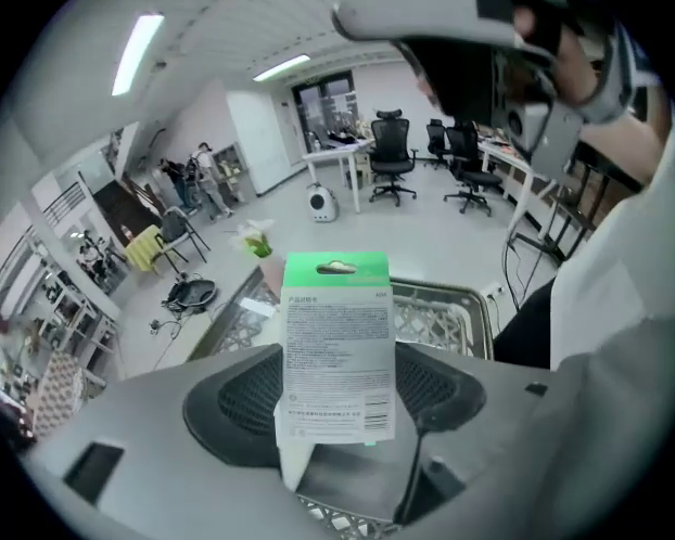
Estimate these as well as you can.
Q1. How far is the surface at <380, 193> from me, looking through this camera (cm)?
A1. 211.3 cm

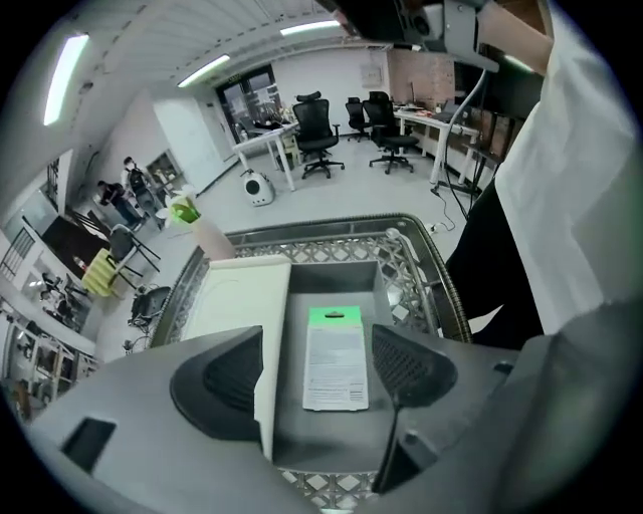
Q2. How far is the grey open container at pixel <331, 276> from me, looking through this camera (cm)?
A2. 23.3 cm

